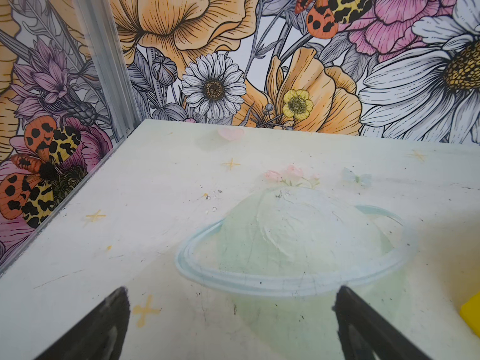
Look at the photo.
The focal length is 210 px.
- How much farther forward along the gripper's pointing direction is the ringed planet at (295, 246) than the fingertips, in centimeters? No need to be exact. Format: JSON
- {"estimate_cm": 12}
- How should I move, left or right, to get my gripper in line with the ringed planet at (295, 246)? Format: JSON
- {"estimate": "right"}
